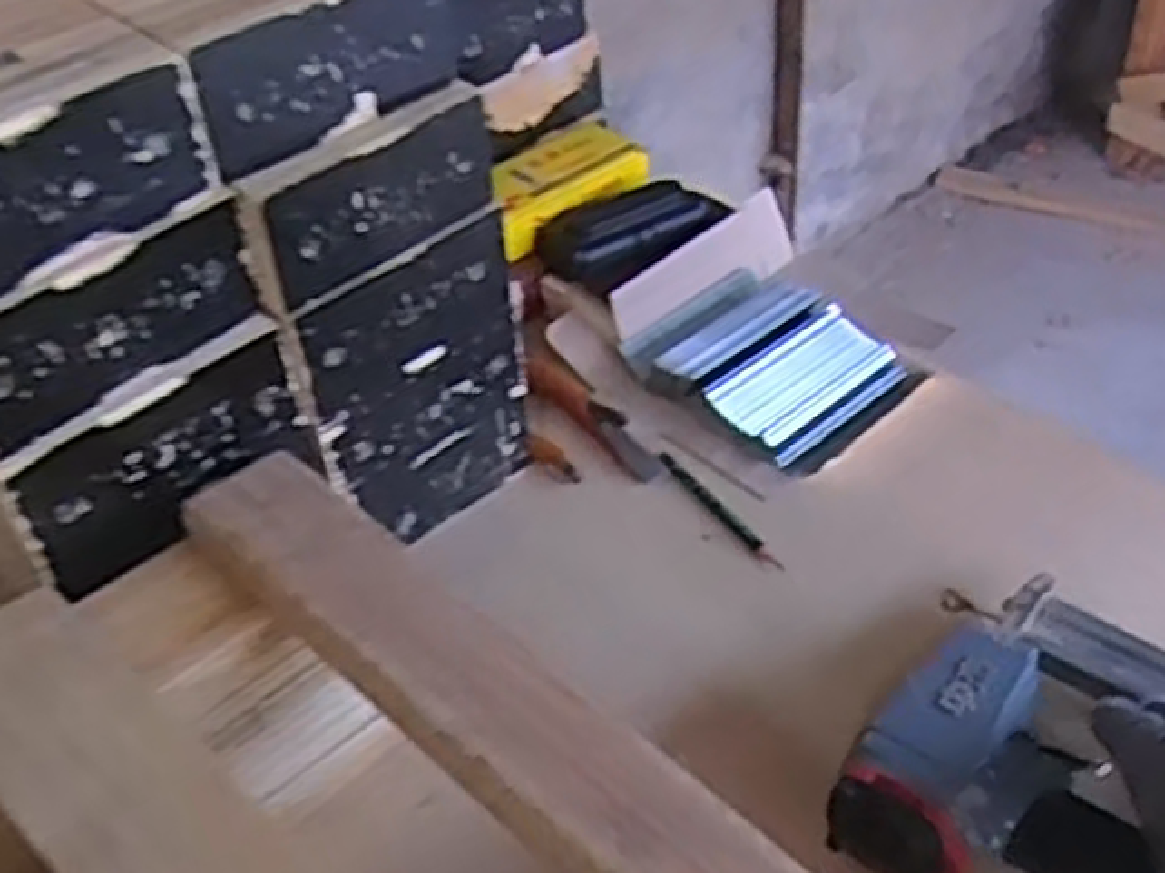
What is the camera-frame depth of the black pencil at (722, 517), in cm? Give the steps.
Edges: (659, 454), (781, 570)
True span across the view ≈ 9.2 cm
Span in pixels = √((781 − 659)² + (570 − 454)²) = 168 px
Focal length ≈ 1290 px
Distance from the camera = focal length × true span ÷ span in pixels = 1290 × 9.2 ÷ 168 = 70.6 cm
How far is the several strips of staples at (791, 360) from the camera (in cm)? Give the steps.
Edges: (621, 347), (925, 378)
True span across the view ≈ 18.4 cm
Span in pixels = √((925 − 621)² + (378 − 347)²) = 306 px
Distance from the camera = focal length × true span ÷ span in pixels = 1290 × 18.4 ÷ 306 = 77.6 cm
